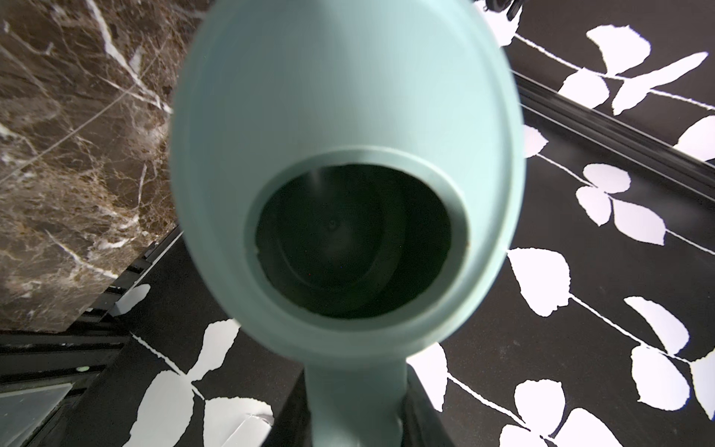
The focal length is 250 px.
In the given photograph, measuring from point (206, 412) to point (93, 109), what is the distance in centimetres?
33.6

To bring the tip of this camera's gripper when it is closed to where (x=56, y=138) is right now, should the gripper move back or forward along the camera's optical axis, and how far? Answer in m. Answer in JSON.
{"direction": "forward", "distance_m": 0.091}

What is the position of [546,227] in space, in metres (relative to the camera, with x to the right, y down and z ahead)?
(0.328, -0.003, 0.427)

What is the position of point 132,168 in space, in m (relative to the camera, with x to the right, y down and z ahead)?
(-0.215, -0.055, 0.242)

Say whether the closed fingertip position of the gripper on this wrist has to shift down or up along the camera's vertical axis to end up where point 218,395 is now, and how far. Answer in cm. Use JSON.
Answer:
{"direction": "down", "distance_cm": 15.5}

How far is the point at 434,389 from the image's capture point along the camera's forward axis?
34.1 centimetres

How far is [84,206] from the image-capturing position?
8.80 inches

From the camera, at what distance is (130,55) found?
19.9 centimetres

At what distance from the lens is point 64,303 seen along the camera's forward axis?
0.820 feet

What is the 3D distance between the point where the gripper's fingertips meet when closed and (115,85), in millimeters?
270

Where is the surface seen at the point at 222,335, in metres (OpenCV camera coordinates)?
(-0.187, 0.140, 0.356)

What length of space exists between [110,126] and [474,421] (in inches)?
19.51

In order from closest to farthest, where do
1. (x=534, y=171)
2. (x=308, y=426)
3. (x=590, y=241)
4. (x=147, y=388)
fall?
(x=308, y=426), (x=147, y=388), (x=590, y=241), (x=534, y=171)

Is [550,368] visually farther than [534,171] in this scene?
No

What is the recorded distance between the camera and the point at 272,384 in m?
0.339

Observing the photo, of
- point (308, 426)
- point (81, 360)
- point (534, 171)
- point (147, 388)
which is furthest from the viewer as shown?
point (534, 171)

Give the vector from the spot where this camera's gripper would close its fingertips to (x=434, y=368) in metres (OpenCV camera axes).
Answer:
(0.112, 0.130, 0.254)

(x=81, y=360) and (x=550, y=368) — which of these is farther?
(x=550, y=368)

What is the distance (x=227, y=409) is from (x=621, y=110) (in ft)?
2.613

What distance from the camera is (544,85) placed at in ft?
1.647

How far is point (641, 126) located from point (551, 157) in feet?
0.528

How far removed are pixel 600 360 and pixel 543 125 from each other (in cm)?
40.3

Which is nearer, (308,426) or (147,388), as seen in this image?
(308,426)

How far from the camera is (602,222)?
0.434 metres

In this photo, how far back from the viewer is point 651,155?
0.468 metres

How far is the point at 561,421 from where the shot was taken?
1.081ft

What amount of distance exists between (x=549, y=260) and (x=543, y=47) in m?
0.366
